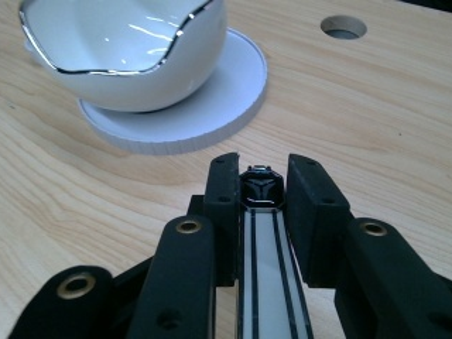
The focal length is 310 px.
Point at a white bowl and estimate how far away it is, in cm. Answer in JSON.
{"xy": [129, 51], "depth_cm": 27.2}
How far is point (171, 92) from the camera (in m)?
0.210
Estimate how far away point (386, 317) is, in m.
0.052
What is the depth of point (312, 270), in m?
0.080
